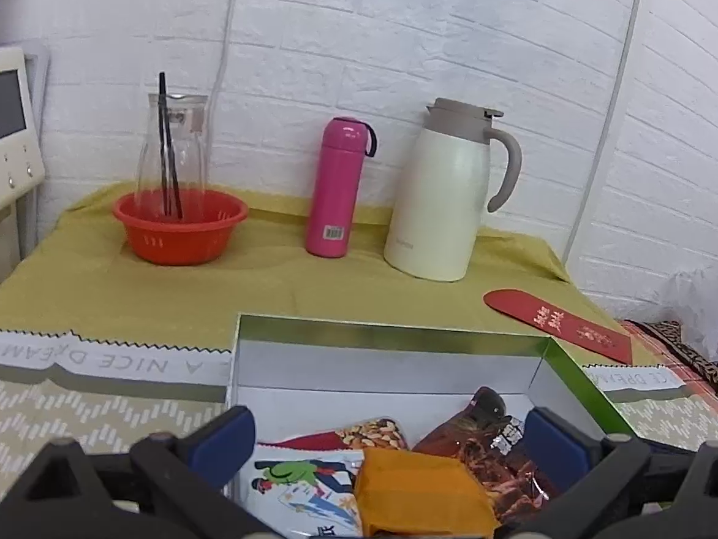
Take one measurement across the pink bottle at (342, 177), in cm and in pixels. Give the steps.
Physical span ≈ 19.9 cm
Edges: (329, 257), (353, 119)
Apparent span = sqrt((353 - 329)^2 + (257 - 119)^2) = 140 px
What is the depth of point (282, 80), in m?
0.594
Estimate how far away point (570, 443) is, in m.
0.109
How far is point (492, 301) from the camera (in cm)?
63.7
